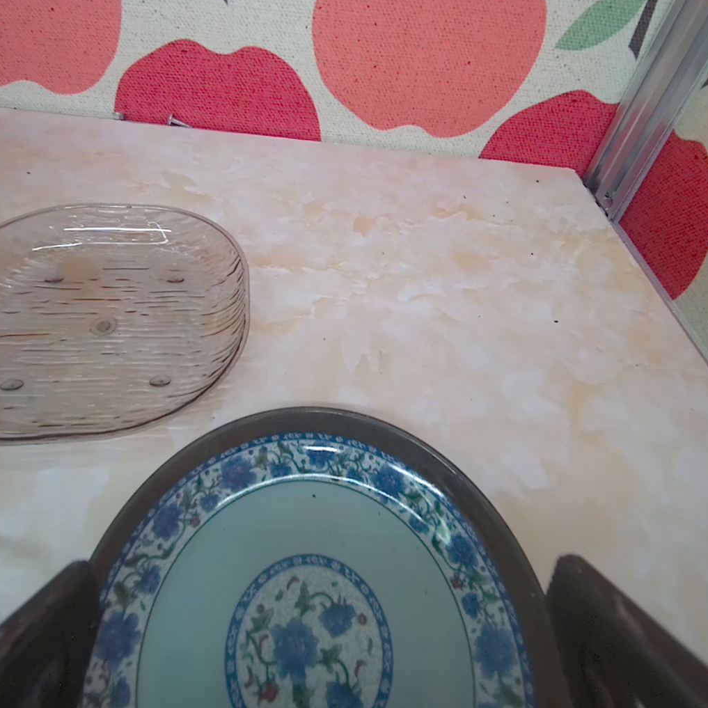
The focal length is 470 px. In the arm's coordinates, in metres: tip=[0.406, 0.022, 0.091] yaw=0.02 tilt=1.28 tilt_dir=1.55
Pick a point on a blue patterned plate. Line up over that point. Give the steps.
Blue patterned plate: pixel (313, 621)
Spot straight below the gripper: (293, 681)
Error right in the picture ≈ 0.006 m
Error up in the picture ≈ 0.016 m
Picture right, in the arm's axes = (cos(yaw), sin(yaw)) = (cos(0.02), sin(0.02)) = (1.000, 0.020)
Picture up, in the arm's axes = (-sin(yaw), cos(yaw)) = (-0.020, 1.000)
Move = error right * picture right + error up * picture up = 0.006 * (1.000, 0.020) + 0.016 * (-0.020, 1.000) = (0.006, 0.016) m
New position = tip + move = (0.406, 0.022) + (0.006, 0.016) = (0.412, 0.038) m
Distance to move = sqrt(0.006^2 + 0.016^2) = 0.017 m
Lined up before moving (within 0.02 m)? 0.017 < 0.02, so yes
